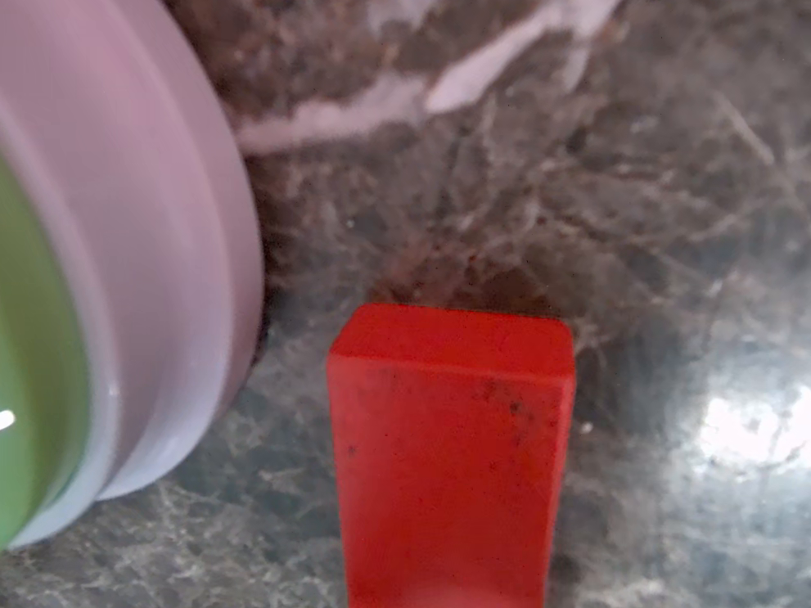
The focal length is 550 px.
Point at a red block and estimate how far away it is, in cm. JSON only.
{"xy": [450, 386], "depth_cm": 6.4}
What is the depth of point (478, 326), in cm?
7.1
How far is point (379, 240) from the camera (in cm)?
7.3
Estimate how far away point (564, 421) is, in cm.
6.5
